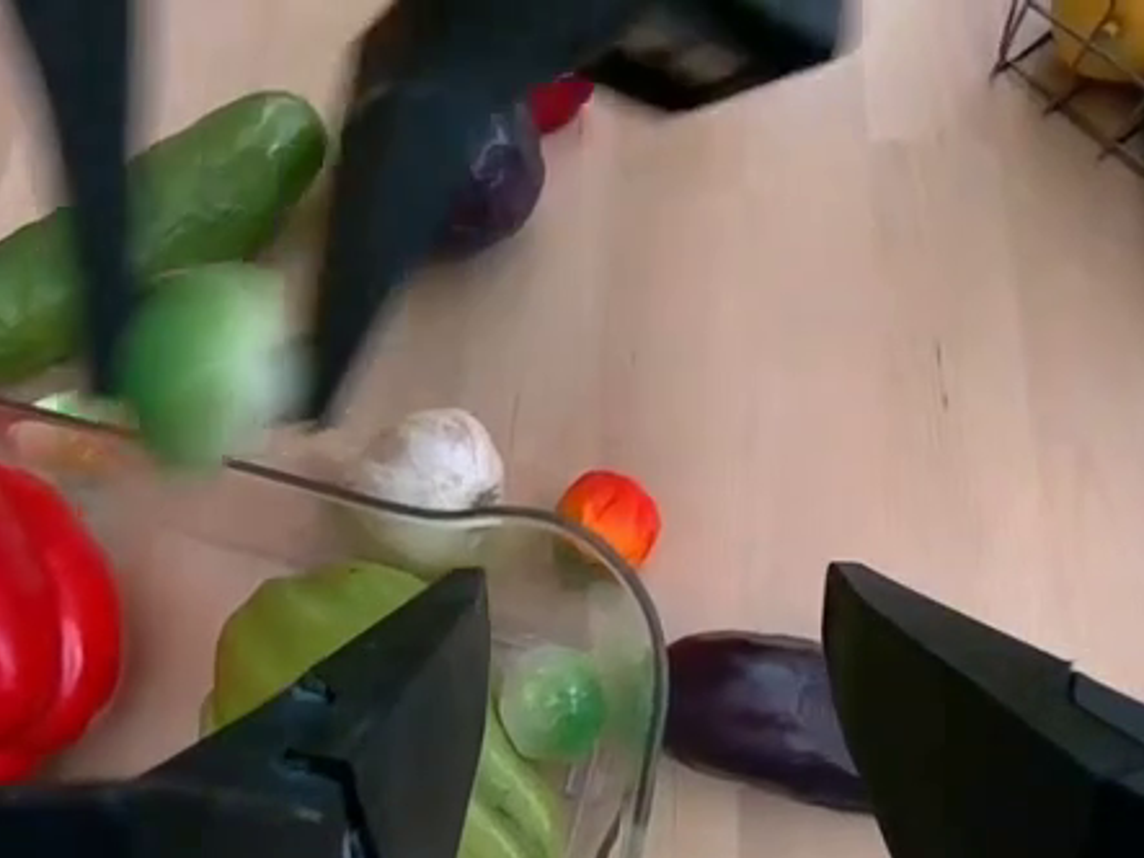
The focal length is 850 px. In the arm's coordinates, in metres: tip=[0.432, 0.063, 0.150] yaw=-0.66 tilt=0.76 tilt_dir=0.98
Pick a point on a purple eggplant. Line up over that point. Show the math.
Purple eggplant: pixel (760, 714)
Going straight down, the gripper lands at: (635, 724)
Offset right in the picture ≈ 0.031 m
Offset up in the picture ≈ -0.001 m
Picture right, in the arm's axes = (cos(yaw), sin(yaw)) = (cos(-0.66), sin(-0.66)) = (0.790, -0.613)
Picture up, in the arm's axes = (-sin(yaw), cos(yaw)) = (0.613, 0.790)
Move = offset right × picture right + offset up × picture up = 0.031 × (0.790, -0.613) + (-0.001) × (0.613, 0.790) = (0.024, -0.020) m
New position = tip + move = (0.432, 0.063) + (0.024, -0.020) = (0.456, 0.043) m
Length of the move = √(0.024² + (-0.020)²) = 0.031 m
Already lined up (within 0.02 m)? 0.031 ≥ 0.02, so no
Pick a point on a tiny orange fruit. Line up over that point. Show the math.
Tiny orange fruit: pixel (610, 515)
Going straight down, the gripper lands at: (635, 724)
Offset right in the picture ≈ -0.007 m
Offset up in the picture ≈ 0.054 m
Picture right, in the arm's axes = (cos(yaw), sin(yaw)) = (cos(-0.66), sin(-0.66)) = (0.790, -0.613)
Picture up, in the arm's axes = (-sin(yaw), cos(yaw)) = (0.613, 0.790)
Move = offset right × picture right + offset up × picture up = -0.007 × (0.790, -0.613) + 0.054 × (0.613, 0.790) = (0.028, 0.047) m
New position = tip + move = (0.432, 0.063) + (0.028, 0.047) = (0.460, 0.110) m
Length of the move = √(0.028² + 0.047²) = 0.055 m
Already lined up (within 0.02 m)? 0.055 ≥ 0.02, so no
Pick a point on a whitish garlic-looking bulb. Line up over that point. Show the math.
Whitish garlic-looking bulb: pixel (424, 466)
Going straight down, the gripper lands at: (635, 724)
Offset right in the picture ≈ -0.057 m
Offset up in the picture ≈ 0.063 m
Picture right, in the arm's axes = (cos(yaw), sin(yaw)) = (cos(-0.66), sin(-0.66)) = (0.790, -0.613)
Picture up, in the arm's axes = (-sin(yaw), cos(yaw)) = (0.613, 0.790)
Move = offset right × picture right + offset up × picture up = -0.057 × (0.790, -0.613) + 0.063 × (0.613, 0.790) = (-0.006, 0.085) m
New position = tip + move = (0.432, 0.063) + (-0.006, 0.085) = (0.426, 0.148) m
Length of the move = √((-0.006)² + 0.085²) = 0.085 m
Already lined up (within 0.02 m)? 0.085 ≥ 0.02, so no
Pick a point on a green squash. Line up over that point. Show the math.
Green squash: pixel (298, 616)
Going straight down, the gripper lands at: (635, 724)
Offset right in the picture ≈ -0.081 m
Offset up in the picture ≈ 0.019 m
Picture right, in the arm's axes = (cos(yaw), sin(yaw)) = (cos(-0.66), sin(-0.66)) = (0.790, -0.613)
Picture up, in the arm's axes = (-sin(yaw), cos(yaw)) = (0.613, 0.790)
Move = offset right × picture right + offset up × picture up = -0.081 × (0.790, -0.613) + 0.019 × (0.613, 0.790) = (-0.052, 0.065) m
New position = tip + move = (0.432, 0.063) + (-0.052, 0.065) = (0.380, 0.128) m
Length of the move = √((-0.052)² + 0.065²) = 0.083 m
Already lined up (within 0.02 m)? 0.083 ≥ 0.02, so no
